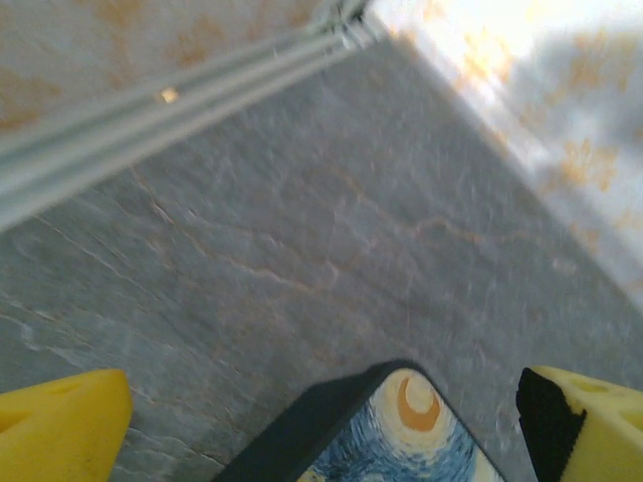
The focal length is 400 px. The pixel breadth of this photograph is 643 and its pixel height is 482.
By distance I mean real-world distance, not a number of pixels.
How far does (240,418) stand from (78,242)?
0.378ft

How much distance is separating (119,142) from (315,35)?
0.735ft

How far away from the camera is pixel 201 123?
0.248 m

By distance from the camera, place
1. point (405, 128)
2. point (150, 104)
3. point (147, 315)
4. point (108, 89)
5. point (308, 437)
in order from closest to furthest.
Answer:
point (308, 437)
point (147, 315)
point (150, 104)
point (108, 89)
point (405, 128)

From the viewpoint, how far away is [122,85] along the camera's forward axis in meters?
0.280

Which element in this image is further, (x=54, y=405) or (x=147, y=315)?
(x=147, y=315)

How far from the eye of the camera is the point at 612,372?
1.081 ft

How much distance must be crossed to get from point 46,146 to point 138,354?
122mm

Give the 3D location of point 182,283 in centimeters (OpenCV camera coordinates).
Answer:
(-6.9, 2.1, 20.3)

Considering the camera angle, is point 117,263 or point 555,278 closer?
point 117,263

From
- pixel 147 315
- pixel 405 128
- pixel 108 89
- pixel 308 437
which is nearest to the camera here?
pixel 308 437

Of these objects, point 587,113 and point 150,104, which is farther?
point 587,113

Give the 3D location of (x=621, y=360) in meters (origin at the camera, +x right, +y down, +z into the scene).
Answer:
(0.265, 0.104, 0.341)

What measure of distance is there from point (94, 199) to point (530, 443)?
0.682ft

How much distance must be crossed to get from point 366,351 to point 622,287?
31.9 centimetres

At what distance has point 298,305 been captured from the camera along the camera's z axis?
226mm

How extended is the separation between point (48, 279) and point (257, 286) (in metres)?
0.099

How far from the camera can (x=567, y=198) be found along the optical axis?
40.8 centimetres

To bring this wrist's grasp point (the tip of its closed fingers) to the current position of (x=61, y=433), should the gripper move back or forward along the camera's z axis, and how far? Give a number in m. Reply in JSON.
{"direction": "back", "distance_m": 0.020}

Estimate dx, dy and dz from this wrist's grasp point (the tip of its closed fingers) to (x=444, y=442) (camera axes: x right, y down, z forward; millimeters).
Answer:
(46, 40, 52)

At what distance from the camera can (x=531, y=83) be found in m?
0.372

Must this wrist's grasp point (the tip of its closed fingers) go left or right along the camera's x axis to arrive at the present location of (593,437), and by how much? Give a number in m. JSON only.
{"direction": "right", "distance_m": 0.046}

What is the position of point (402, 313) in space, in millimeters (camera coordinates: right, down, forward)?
(56, 47, 256)

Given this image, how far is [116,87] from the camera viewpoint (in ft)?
0.904

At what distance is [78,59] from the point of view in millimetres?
235

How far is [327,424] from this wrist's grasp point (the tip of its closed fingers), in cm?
5.2

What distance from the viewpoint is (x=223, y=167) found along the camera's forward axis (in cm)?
24.2
